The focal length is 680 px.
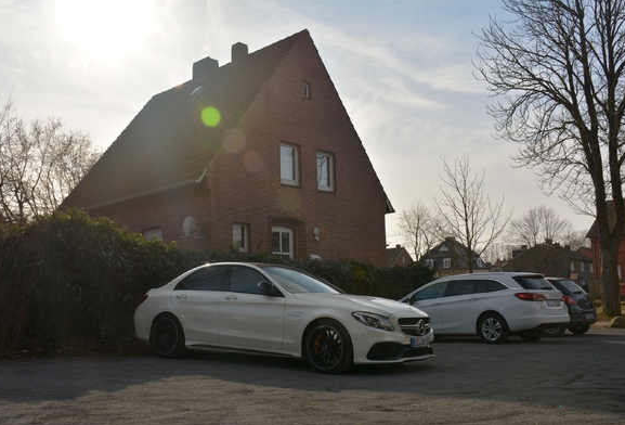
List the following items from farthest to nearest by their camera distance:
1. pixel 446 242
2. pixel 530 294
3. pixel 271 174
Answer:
pixel 446 242
pixel 271 174
pixel 530 294

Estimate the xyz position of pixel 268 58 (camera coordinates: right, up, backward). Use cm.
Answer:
(-160, 557, -2441)

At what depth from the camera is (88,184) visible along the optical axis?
26839mm

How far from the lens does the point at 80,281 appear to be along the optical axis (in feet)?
38.2

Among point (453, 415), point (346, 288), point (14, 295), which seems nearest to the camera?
point (453, 415)

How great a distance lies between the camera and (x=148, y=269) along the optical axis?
12.5 m

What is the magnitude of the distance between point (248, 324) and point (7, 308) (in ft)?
13.6

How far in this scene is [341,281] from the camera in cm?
1745

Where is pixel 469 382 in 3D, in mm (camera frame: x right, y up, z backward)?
(1911, -2062, -8211)

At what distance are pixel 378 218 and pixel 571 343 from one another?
41.6ft

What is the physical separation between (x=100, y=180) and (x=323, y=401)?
70.2 feet

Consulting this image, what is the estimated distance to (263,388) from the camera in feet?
25.1

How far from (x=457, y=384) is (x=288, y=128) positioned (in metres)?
16.2

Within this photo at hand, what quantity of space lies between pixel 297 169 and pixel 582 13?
1107cm

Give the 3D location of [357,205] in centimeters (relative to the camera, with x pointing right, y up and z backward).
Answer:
(172, 27, -2559)

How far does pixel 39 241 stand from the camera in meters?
11.2

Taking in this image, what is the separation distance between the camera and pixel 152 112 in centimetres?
2866

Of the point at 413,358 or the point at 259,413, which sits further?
the point at 413,358

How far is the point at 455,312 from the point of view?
600 inches

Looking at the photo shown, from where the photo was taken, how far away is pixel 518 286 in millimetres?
14585

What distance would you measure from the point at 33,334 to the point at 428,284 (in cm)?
890

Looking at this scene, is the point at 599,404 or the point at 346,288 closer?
the point at 599,404

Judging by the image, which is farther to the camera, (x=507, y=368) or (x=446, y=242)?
(x=446, y=242)
